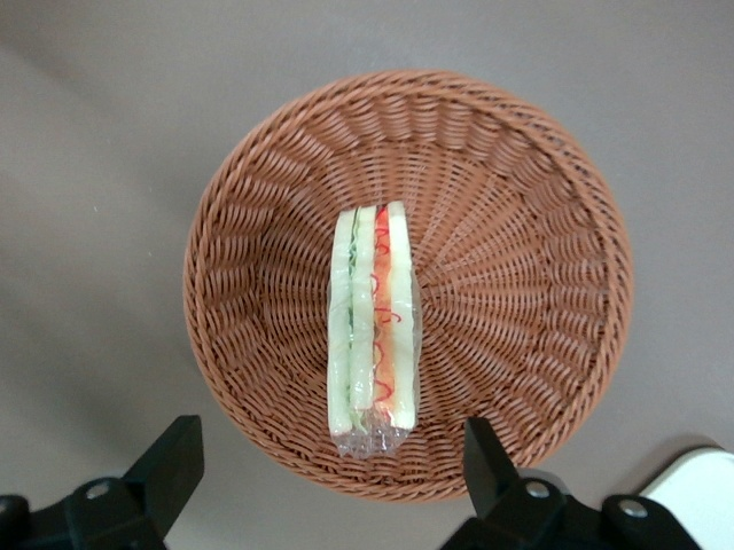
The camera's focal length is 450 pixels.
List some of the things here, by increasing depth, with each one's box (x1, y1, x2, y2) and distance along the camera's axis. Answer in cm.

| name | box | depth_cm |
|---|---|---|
| wrapped sandwich | [327, 202, 421, 457] | 25.6 |
| brown wicker basket | [185, 71, 632, 501] | 32.6 |
| white plastic object | [640, 448, 734, 550] | 36.8 |

